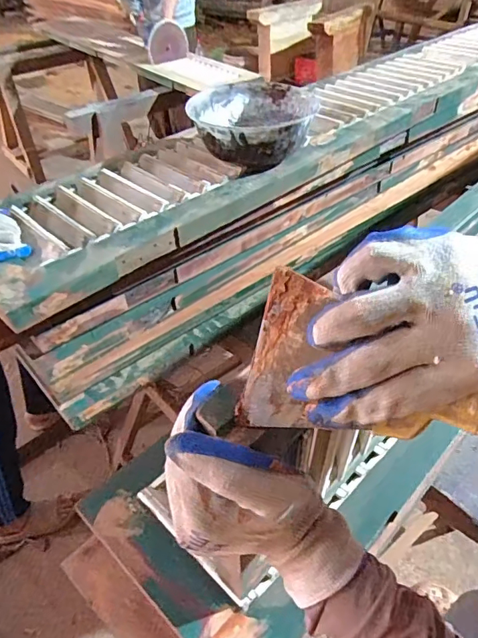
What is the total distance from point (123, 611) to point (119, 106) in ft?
5.606

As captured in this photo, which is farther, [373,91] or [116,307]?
[373,91]

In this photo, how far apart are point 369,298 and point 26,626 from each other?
1366 mm

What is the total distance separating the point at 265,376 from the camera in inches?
11.32

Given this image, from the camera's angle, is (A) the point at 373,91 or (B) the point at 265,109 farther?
(A) the point at 373,91

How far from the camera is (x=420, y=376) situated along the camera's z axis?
0.226m

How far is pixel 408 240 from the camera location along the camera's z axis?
0.233 m

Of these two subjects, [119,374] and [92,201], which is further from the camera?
[119,374]

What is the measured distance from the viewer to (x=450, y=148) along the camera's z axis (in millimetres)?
1294

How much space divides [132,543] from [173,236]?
0.394m

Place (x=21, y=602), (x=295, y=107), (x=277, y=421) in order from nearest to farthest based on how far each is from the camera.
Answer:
(x=277, y=421) → (x=295, y=107) → (x=21, y=602)

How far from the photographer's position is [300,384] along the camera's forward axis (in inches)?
10.23

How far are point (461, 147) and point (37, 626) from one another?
1683 mm

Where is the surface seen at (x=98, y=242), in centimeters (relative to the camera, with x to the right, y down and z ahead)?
(-18.7, -10.1, 64.9)

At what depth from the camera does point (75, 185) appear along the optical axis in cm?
77.9

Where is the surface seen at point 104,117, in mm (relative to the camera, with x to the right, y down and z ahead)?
(-490, -733, 1784)

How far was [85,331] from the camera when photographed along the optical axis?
2.502ft

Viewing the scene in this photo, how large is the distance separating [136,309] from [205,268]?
0.496 feet

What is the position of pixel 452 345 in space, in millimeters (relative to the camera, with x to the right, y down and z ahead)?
(99, 12, 217)

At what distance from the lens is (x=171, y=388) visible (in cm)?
124.6

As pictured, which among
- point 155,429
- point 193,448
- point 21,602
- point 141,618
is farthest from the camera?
point 155,429

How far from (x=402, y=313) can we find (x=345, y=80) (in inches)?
40.86

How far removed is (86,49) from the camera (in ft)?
7.721
